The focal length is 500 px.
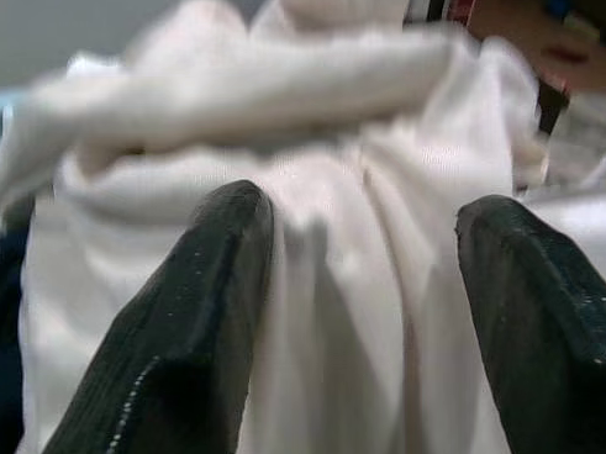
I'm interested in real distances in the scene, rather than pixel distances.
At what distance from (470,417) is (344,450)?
2.8 centimetres

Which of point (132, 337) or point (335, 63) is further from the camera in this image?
point (335, 63)

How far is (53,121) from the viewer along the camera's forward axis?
5.11 inches

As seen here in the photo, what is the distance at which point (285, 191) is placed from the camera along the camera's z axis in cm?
11.8

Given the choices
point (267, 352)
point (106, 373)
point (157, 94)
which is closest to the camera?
point (106, 373)

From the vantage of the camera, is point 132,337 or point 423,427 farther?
point 423,427

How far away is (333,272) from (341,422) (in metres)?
0.030

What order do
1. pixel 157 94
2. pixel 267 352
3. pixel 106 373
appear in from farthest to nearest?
1. pixel 157 94
2. pixel 267 352
3. pixel 106 373

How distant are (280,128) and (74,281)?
0.067 m

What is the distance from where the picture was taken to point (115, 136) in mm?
128

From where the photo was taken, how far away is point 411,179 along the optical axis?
12.6 centimetres

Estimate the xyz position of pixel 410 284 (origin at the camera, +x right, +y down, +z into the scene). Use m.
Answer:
(0.024, 0.013, 0.112)

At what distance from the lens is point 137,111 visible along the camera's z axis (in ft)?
0.412

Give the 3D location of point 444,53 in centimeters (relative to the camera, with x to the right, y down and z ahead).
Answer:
(4.1, -5.0, 14.0)

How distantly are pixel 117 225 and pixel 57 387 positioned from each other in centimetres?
4.1

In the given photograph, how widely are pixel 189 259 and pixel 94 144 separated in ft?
0.243

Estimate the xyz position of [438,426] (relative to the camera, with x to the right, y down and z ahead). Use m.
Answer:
(0.028, 0.041, 0.103)

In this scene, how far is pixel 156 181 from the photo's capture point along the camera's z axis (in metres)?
0.121

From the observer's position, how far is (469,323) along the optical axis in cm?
10.9

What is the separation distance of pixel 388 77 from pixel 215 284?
93 mm

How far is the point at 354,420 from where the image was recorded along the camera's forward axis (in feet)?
0.332

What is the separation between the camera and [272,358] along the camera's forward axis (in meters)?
0.101

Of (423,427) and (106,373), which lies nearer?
(106,373)
